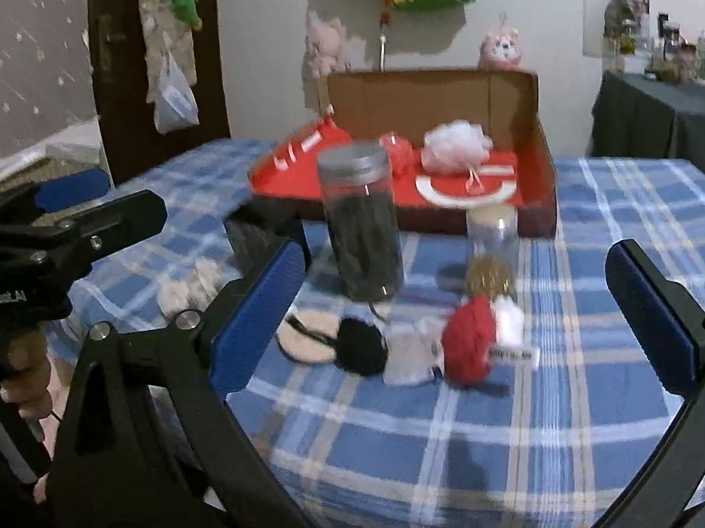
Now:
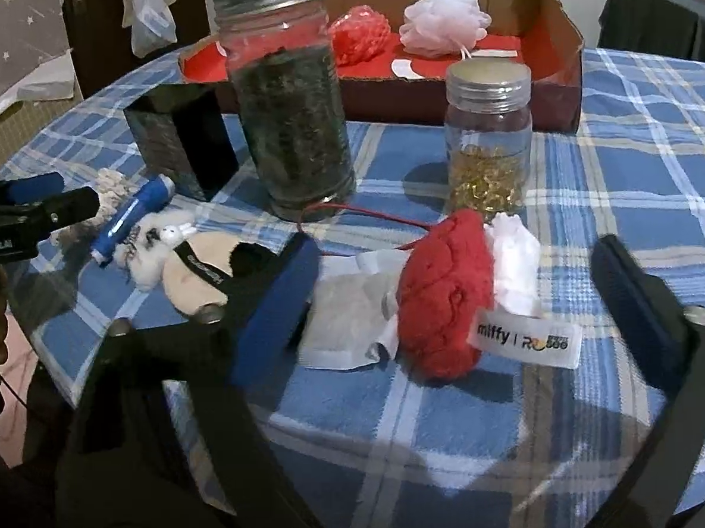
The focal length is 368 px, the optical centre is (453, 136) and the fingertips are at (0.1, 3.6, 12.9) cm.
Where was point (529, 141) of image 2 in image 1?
[519, 249]
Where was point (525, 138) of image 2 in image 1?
[516, 248]
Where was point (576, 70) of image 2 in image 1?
[553, 197]
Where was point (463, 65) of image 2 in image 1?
[474, 208]
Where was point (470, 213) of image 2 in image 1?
[482, 296]
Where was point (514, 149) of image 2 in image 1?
[509, 255]
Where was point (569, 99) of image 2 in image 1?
[548, 216]
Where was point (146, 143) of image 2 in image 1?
[241, 243]
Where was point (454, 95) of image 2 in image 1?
[471, 228]
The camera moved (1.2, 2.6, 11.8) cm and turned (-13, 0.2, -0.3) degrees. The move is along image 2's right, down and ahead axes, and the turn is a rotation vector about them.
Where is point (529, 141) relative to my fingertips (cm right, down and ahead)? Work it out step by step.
Same point in image 1: (519, 249)
Lens distortion: too large to triangulate
Depth by eye ≈ 18.3 cm
Right of the camera = (x - centre x) * depth / focal length = (529 - 453) * 18.3 / 368 = 3.8 cm
Down from the camera = (y - centre y) * depth / focal length = (141 - 136) * 18.3 / 368 = 0.2 cm
From the fingertips = (right, down, depth) - fingertips = (3.8, 0.2, 18.3) - (0.1, 3.6, 12.9) = (3.7, -3.4, 5.4) cm
Would closing now pinch that exact spot? no
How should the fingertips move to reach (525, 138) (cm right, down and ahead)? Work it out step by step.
Same point in image 1: (516, 248)
Lens distortion: too large to triangulate
Depth by eye ≈ 17.7 cm
Right of the camera = (x - centre x) * depth / focal length = (525 - 453) * 17.7 / 368 = 3.5 cm
Down from the camera = (y - centre y) * depth / focal length = (138 - 136) * 17.7 / 368 = 0.1 cm
From the fingertips = (right, down, depth) - fingertips = (3.5, 0.1, 17.7) - (0.1, 3.6, 12.9) = (3.4, -3.5, 4.8) cm
Would closing now pinch that exact spot? no
